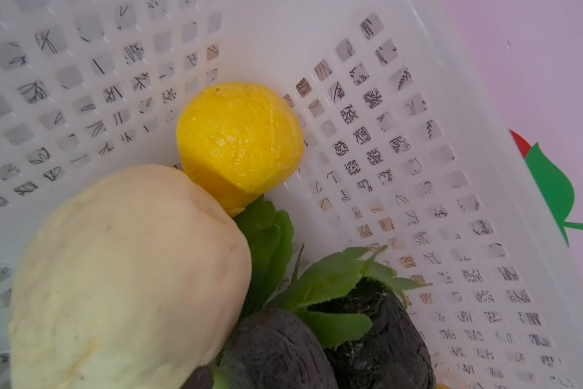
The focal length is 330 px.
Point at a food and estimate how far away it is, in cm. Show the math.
Position in the image: (133, 274)
Edge pixels: (12, 293), (248, 283)
Span in pixels = sqrt((248 - 12)^2 + (293 - 283)^2) = 236 px
Physical span ≈ 7.4 cm
Distance from the camera = focal length * physical span / span in pixels = 330 * 7.4 / 236 = 10.3 cm
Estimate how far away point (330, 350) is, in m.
0.133
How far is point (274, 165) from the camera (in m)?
0.138
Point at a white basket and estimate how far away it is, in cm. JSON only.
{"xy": [6, 22], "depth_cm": 7.8}
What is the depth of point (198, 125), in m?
0.134
